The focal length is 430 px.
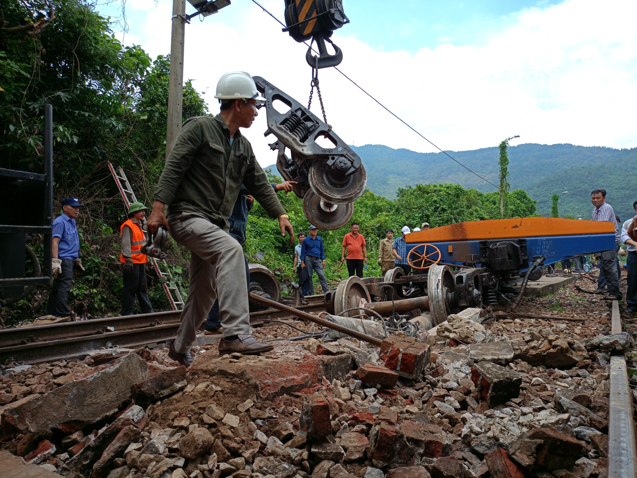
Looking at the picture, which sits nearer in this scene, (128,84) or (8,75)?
(8,75)

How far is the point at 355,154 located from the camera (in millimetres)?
5605

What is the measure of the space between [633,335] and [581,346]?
1.28 m

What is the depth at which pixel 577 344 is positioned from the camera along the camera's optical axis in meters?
3.90

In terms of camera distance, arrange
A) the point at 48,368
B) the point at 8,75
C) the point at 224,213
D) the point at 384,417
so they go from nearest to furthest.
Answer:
the point at 384,417 → the point at 224,213 → the point at 48,368 → the point at 8,75

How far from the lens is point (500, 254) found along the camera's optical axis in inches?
284

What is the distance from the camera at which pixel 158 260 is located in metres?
9.47

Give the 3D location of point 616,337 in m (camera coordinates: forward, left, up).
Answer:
(3.88, -2.69, -0.89)

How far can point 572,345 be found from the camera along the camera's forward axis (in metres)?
3.90

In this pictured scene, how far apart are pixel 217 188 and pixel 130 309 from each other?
437cm

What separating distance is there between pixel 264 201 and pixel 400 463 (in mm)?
2229

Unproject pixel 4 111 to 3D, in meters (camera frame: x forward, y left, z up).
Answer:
(7.46, 5.44, 2.21)

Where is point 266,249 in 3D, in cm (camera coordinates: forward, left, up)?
(1291, 155, -30)

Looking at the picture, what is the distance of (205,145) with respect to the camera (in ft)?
9.86

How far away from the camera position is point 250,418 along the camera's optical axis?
2289 millimetres

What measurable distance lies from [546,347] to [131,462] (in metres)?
3.26

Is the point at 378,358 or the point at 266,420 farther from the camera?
the point at 378,358

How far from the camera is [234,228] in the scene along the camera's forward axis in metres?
4.63

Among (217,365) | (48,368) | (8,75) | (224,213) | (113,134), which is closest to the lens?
(217,365)

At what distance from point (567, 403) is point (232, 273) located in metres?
2.16

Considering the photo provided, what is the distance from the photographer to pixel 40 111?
8297mm

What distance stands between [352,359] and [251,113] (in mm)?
1958
